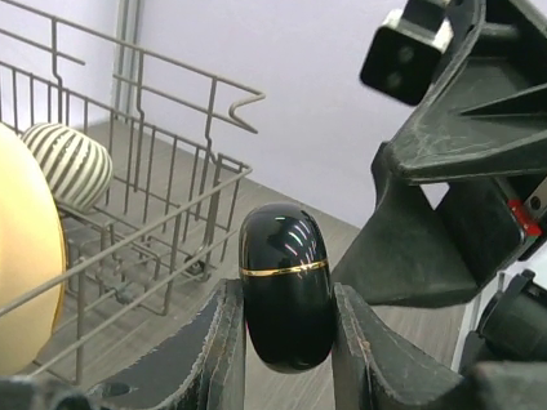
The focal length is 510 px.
Judging from the image, how far is pixel (106, 353) from the case at (287, 286)? (Unit: cm) Tell me briefly. The estimated distance from the case at (287, 286) to pixel (106, 353) is 41.3 centimeters.
i need the depth for the case at (287, 286)
(Unit: cm) Tell me briefly. The camera sees the case at (287, 286) at a depth of 11.5 centimeters.
How much is the distance from pixel (79, 138) to pixel (84, 3)? (Unit: cm) Tell me briefly. Straight-line distance, pixel (79, 138) to pixel (84, 3): 41.0 centimeters.
Guess how far pixel (79, 138) is from the lens. (Unit: cm) Tell me briefly. From where the picture was taken, pixel (79, 138) is about 54.3 centimeters away.
Can you tell me which is farther away, pixel (84, 3) or pixel (106, 353)? Tell me briefly. Of pixel (84, 3) and pixel (106, 353), the more distant from the viewpoint is pixel (84, 3).
Need to know if pixel (350, 74) is further from the camera than pixel (182, 96). Yes or no? No
How far does pixel (350, 74) sit from pixel (283, 79)? (Unit: cm) Tell me briefly. Going straight from pixel (283, 79) to pixel (350, 74) covers 11.5 centimeters.
